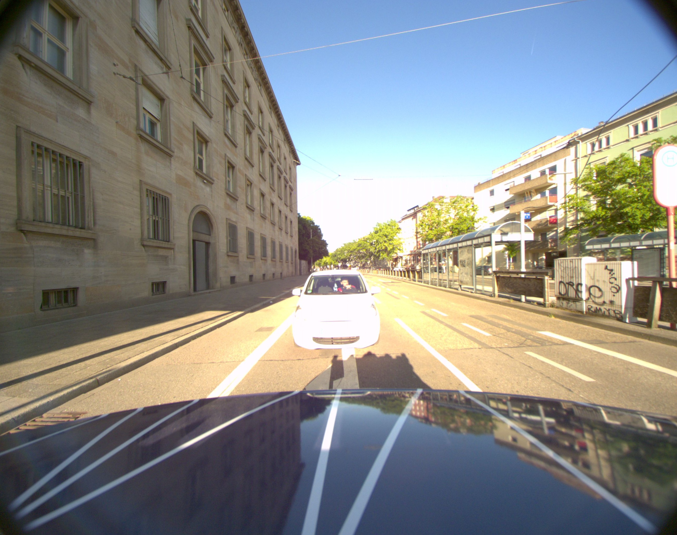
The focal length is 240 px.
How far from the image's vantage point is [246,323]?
7638 mm

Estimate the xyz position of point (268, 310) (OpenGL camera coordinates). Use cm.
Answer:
(-293, -166, -971)

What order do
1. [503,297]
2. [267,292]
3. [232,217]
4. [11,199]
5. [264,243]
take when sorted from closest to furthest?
1. [11,199]
2. [503,297]
3. [267,292]
4. [232,217]
5. [264,243]

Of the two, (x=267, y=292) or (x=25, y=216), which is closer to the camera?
(x=25, y=216)

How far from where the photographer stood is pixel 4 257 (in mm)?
5275

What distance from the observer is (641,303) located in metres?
5.00

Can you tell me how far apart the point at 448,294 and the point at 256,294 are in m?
11.0

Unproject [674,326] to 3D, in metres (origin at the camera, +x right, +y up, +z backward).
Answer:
(6.25, -1.05, -4.44)

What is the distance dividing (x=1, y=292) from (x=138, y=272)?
3.54 m

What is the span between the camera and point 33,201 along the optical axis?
5.76 metres

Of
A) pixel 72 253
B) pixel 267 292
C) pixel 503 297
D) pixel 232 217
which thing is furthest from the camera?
pixel 232 217

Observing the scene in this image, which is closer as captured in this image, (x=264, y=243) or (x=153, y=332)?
(x=153, y=332)

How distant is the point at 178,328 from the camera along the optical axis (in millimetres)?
6463

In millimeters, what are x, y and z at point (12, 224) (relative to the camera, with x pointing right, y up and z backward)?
(-7454, 1047, -5412)

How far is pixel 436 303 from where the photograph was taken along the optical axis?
32.9ft

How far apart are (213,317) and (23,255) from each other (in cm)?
441

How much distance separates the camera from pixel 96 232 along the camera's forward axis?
727cm

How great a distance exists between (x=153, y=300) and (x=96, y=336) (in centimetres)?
418

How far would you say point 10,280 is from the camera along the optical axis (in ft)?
17.6

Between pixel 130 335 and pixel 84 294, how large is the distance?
2700mm

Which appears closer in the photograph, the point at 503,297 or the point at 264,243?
the point at 503,297

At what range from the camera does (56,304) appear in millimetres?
6401

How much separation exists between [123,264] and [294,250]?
2960 cm
